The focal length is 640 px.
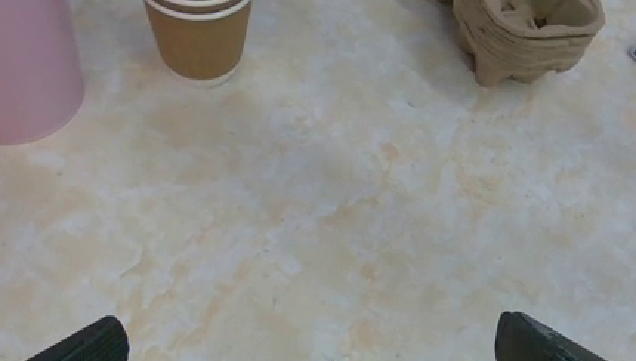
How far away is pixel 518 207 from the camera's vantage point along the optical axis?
51.2cm

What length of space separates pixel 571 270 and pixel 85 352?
442mm

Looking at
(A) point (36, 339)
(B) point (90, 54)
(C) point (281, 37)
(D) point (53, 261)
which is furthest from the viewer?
(C) point (281, 37)

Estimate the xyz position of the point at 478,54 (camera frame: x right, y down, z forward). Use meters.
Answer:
(0.134, -0.105, 0.549)

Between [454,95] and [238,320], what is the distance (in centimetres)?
28.6

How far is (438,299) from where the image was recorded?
45.0 cm

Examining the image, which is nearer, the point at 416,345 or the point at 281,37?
the point at 416,345

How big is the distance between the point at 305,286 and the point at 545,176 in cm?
23.5

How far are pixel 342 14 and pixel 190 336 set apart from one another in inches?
13.32

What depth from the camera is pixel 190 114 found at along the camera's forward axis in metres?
0.503

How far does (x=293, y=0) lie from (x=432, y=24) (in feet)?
0.435

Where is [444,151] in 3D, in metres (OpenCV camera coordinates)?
(0.103, -0.023, 0.531)

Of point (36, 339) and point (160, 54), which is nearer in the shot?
point (36, 339)

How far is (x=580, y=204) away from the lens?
526mm

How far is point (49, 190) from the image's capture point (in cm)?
44.2

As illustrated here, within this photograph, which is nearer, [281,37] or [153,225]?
[153,225]

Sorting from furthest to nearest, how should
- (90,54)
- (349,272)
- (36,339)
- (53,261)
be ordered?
(90,54) → (349,272) → (53,261) → (36,339)

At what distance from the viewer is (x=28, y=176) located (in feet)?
1.460

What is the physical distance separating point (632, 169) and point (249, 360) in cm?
37.8

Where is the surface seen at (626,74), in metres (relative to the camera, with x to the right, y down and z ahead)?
(0.298, -0.101, 0.632)

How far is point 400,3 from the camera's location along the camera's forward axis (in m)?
0.628

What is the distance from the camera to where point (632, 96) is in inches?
24.26

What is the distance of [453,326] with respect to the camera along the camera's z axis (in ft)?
1.446
